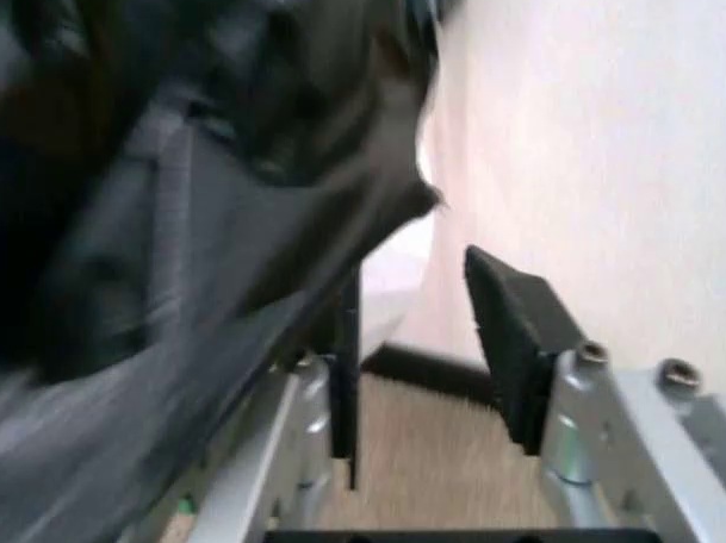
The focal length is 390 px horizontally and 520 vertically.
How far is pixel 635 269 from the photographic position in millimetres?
434

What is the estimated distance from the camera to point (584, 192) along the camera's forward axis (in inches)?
16.67

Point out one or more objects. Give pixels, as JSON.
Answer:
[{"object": "blurred bag", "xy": [167, 186]}, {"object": "white bin", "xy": [393, 282]}]

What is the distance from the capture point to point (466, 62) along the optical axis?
418mm

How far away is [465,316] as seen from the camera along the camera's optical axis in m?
0.536

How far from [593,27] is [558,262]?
19.3 centimetres

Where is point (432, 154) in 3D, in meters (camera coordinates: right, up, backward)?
(0.084, 0.107, -0.469)

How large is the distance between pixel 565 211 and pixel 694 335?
185 mm

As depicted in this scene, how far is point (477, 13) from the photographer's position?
0.397 metres

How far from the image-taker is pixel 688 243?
405mm

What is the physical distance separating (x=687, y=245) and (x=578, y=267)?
10.4cm

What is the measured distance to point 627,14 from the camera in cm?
35.3

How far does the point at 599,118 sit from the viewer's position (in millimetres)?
392

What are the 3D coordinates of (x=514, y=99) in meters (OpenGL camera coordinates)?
(0.162, 0.139, -0.413)

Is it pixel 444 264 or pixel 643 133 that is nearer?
pixel 643 133

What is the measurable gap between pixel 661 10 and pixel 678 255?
192 millimetres
